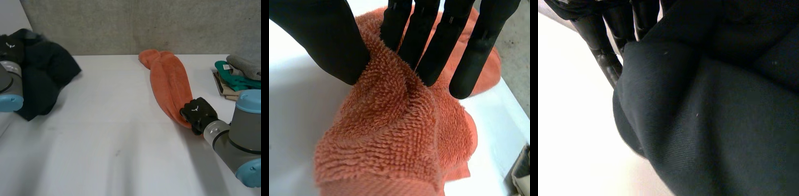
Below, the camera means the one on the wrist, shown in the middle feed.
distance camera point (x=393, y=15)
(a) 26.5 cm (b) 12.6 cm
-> b
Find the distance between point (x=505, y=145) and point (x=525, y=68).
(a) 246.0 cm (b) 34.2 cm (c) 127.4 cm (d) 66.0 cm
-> b
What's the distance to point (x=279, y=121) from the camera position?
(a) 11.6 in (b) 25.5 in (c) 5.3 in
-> c
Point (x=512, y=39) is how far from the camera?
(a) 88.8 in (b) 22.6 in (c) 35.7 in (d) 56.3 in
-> b
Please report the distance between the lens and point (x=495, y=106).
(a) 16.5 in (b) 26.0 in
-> a
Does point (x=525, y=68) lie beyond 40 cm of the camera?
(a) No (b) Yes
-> b
